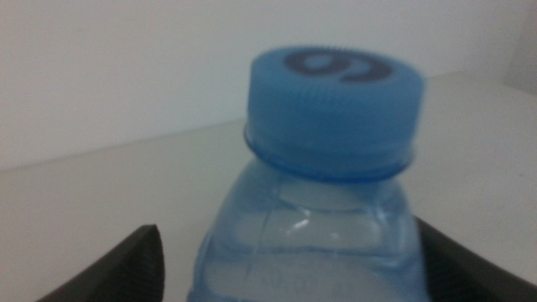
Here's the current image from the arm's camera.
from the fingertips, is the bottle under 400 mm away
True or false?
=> True.
